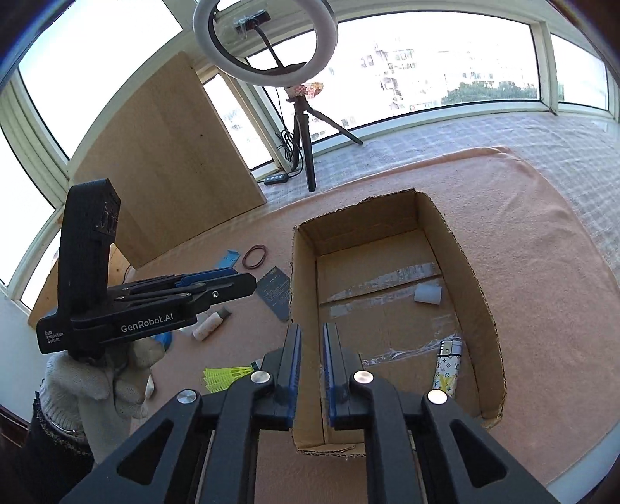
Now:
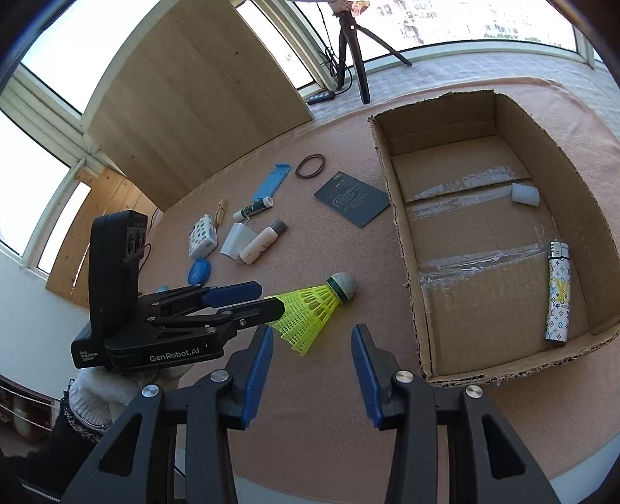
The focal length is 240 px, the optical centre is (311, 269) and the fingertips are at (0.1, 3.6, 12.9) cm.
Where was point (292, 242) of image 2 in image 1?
[232, 327]
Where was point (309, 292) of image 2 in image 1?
[237, 370]
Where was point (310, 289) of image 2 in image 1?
[239, 368]
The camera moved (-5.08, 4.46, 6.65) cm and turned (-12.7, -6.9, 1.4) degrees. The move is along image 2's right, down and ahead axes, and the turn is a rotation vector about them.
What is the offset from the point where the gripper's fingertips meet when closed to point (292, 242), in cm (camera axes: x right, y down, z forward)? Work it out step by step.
Match in image 1: (232, 327)
Lens distortion: too large to triangulate
Estimated depth ≈ 29.3 cm
Right of the camera = (x − centre x) × depth ÷ focal length = (292 − 311) × 29.3 ÷ 240 = -2.3 cm
Down from the camera = (y − centre y) × depth ÷ focal length = (242 − 269) × 29.3 ÷ 240 = -3.3 cm
From the fingertips = (right, down, depth) − fingertips = (-2.3, -3.3, 29.3) − (0.1, 3.6, 12.9) = (-2.4, -6.9, 16.4) cm
If I closed now, would that point be between the fingertips? no
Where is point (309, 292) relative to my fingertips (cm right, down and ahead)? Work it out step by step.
Match in image 1: (237, 370)
Lens distortion: too large to triangulate
Estimated depth ≈ 21.5 cm
Right of the camera = (x − centre x) × depth ÷ focal length = (309 − 311) × 21.5 ÷ 240 = -0.2 cm
Down from the camera = (y − centre y) × depth ÷ focal length = (292 − 269) × 21.5 ÷ 240 = 2.1 cm
From the fingertips = (right, down, depth) − fingertips = (-0.2, 2.1, 21.5) − (0.1, 3.6, 12.9) = (-0.3, -1.5, 8.6) cm
If I closed now, would that point be between the fingertips? no
